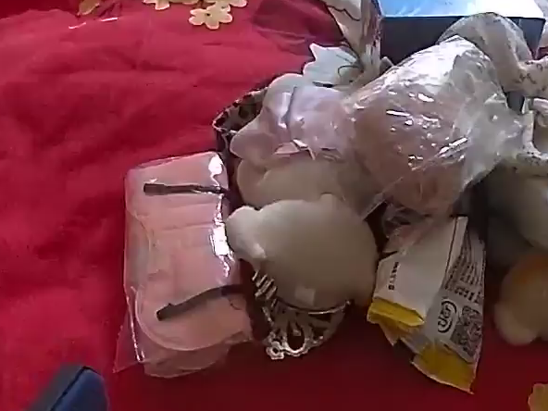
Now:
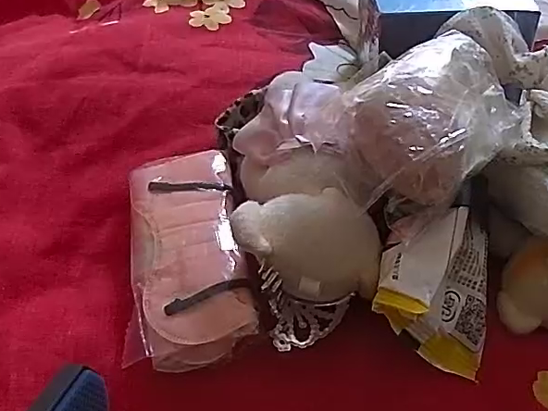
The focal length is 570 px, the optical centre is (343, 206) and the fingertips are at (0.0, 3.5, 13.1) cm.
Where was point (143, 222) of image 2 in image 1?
[137, 224]
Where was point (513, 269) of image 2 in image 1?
[511, 280]
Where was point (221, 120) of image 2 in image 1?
[219, 122]
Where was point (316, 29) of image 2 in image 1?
[317, 30]
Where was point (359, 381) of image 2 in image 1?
[353, 391]
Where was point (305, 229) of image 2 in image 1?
[301, 235]
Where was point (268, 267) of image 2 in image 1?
[263, 274]
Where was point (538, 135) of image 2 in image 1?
[540, 146]
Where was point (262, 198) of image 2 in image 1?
[258, 203]
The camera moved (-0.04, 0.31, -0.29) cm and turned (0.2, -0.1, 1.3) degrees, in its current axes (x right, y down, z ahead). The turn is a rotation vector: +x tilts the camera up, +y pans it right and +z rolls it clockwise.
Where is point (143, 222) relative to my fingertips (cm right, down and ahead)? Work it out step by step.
Same point in image 1: (137, 224)
Lens distortion: small
Without the rotation = (137, 224) rotated by (-0.2, 0.1, -1.3) degrees = (139, 231)
Shift in y = 231 - 222 = 9 px, too small to triangulate
Depth by eye: about 21.6 cm
Right of the camera: about -7.9 cm
Down from the camera: about 0.6 cm
From the fingertips = (right, down, depth) - fingertips = (-7.9, 0.6, 21.6) - (0.0, 3.5, 13.1) = (-7.9, -2.9, 8.5) cm
Between the fingers? no
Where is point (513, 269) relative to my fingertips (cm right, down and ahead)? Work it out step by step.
Same point in image 1: (511, 280)
Lens distortion: small
Without the rotation = (511, 280) rotated by (-0.2, 0.1, -1.3) degrees = (514, 278)
Shift in y = 278 - 269 = 9 px, too small to triangulate
Depth by eye: about 21.7 cm
Right of the camera: about 6.7 cm
Down from the camera: about 2.5 cm
From the fingertips = (right, down, depth) - fingertips = (6.7, 2.5, 21.7) - (0.0, 3.5, 13.1) = (6.7, -1.0, 8.6) cm
Between the fingers? no
